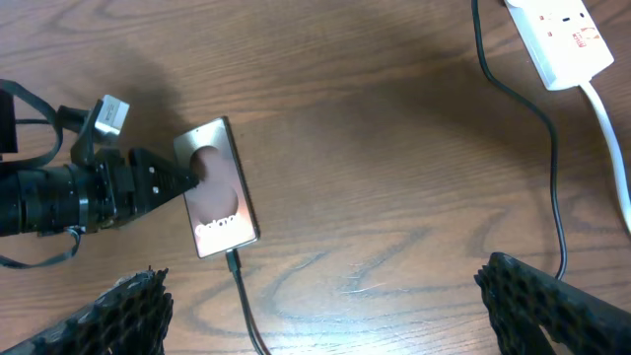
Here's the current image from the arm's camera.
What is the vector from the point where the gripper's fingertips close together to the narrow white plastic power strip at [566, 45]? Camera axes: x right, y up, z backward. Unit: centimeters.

(27.8, 17.7, -25.2)

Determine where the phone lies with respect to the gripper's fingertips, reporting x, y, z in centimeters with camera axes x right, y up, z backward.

(-11.1, -0.7, -29.2)

